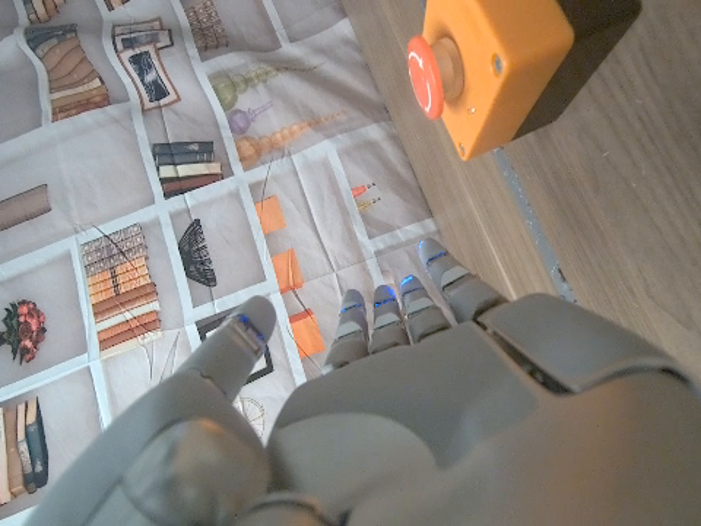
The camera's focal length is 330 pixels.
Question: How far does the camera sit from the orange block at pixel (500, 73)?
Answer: 0.138 m

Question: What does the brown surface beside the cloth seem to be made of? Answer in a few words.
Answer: Wood or wood-look material

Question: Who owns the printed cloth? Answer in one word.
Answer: Unknown

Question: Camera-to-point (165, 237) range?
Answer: 0.569 m

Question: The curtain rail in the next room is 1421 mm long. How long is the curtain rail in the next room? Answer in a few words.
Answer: 1421 mm

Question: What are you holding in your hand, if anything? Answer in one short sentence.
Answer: I don't appear to be holding anything.

